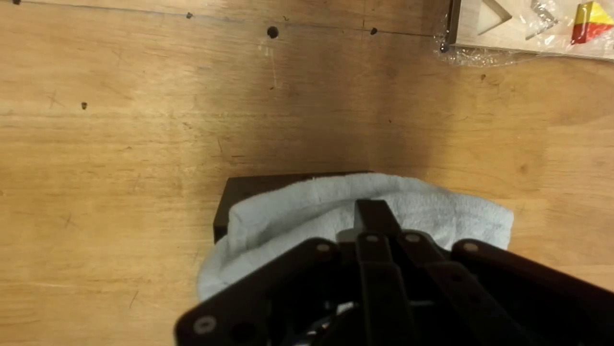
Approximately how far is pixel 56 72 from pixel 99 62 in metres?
0.034

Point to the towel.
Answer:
[311, 192]

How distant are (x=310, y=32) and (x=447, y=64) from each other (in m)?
0.132

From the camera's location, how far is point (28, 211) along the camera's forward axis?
29.7 centimetres

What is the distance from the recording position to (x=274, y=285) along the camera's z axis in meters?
0.094

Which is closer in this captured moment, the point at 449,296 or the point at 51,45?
the point at 449,296

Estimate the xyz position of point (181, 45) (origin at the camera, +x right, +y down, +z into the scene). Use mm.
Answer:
(-106, -107, 292)

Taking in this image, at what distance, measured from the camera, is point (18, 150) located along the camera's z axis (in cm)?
28.8

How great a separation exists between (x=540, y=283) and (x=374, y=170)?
24.6cm

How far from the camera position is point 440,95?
0.335 m

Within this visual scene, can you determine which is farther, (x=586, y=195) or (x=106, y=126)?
(x=586, y=195)

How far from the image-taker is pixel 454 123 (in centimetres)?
34.3

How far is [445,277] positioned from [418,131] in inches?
10.46

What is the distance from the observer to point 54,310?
316mm

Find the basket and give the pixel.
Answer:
(242, 190)

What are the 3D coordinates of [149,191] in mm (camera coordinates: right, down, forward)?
(-140, 14, 310)

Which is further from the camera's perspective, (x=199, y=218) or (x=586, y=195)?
(x=586, y=195)

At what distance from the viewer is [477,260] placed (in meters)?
0.109

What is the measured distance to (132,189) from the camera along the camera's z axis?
30.7 cm
